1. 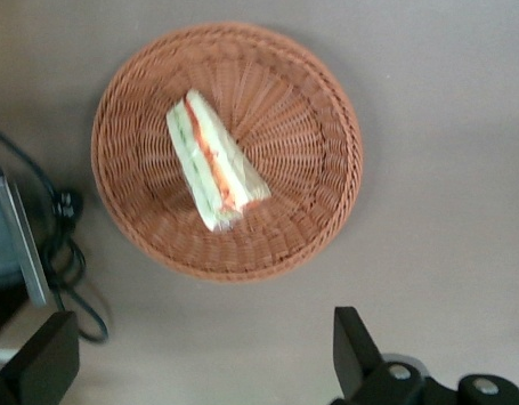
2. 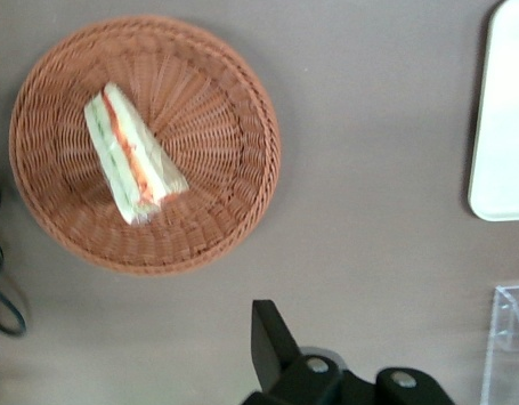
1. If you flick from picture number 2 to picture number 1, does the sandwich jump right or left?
Right.
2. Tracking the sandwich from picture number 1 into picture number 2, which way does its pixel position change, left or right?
Left.
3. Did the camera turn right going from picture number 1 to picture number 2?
Yes.
